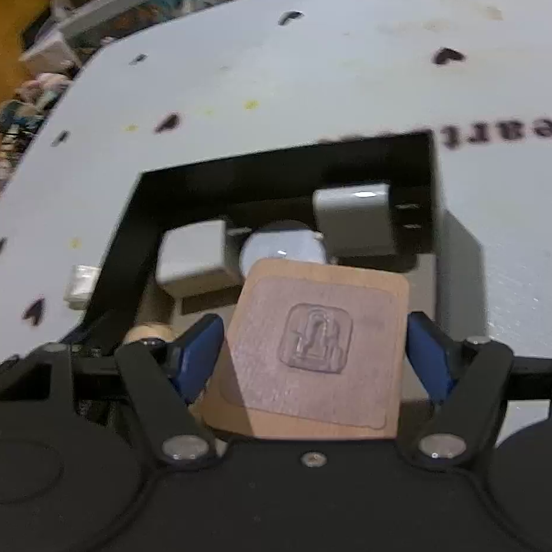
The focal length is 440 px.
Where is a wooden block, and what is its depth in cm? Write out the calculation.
Position in the image: (309, 360)
Edge pixels: (226, 343), (401, 363)
Size in pixels = √((401 − 226)² + (363 − 343)²) = 176 px
True size ≈ 4.9 cm
Depth = focal length × true size / size in pixels = 440 × 4.9 / 176 = 12.2 cm
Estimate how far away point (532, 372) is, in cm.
8.0
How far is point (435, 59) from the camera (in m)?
0.359
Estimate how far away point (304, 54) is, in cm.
42.9
